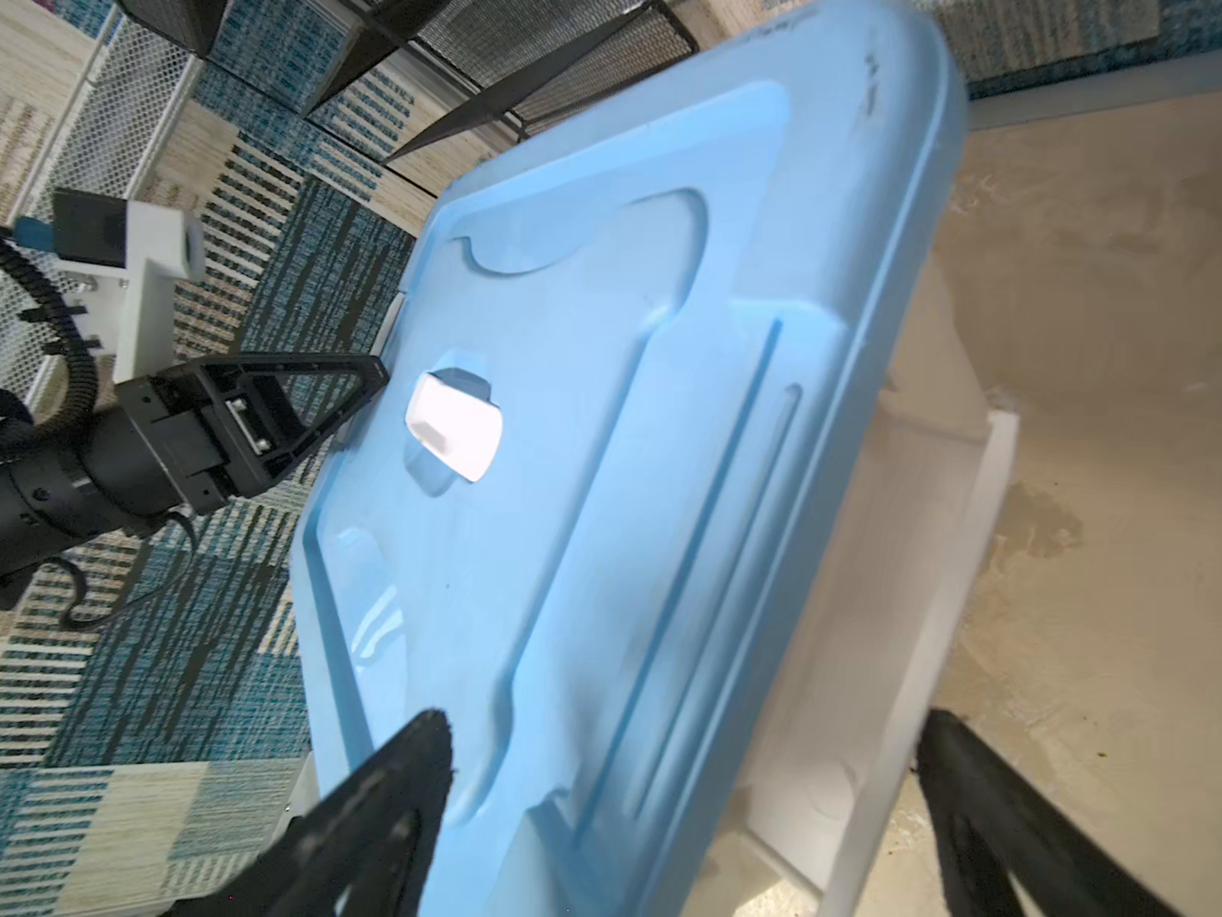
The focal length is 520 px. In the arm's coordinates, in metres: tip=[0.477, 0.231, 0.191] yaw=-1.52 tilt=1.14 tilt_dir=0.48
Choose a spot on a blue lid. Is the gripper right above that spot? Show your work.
Blue lid: at (659, 278)
Where the gripper would land: (679, 747)
Gap right in the picture ≈ 0.006 m (as if seen from straight overhead; perspective puts the point's pixel left of the landing spot)
Gap up in the picture ≈ 0.095 m
Picture right, in the arm's axes = (cos(yaw), sin(yaw)) = (cos(-1.52), sin(-1.52)) = (0.051, -0.999)
Picture up, in the arm's axes = (-sin(yaw), cos(yaw)) = (0.999, 0.051)
Move = gap right × picture right + gap up × picture up = 0.006 × (0.051, -0.999) + 0.095 × (0.999, 0.051) = (0.095, -0.001) m
Target = tip + move = (0.477, 0.231) + (0.095, -0.001) = (0.572, 0.230) m
Distance to move = √(0.095² + (-0.001)²) = 0.095 m
Lined up (within 0.02 m)? 0.095 ≥ 0.02, so no
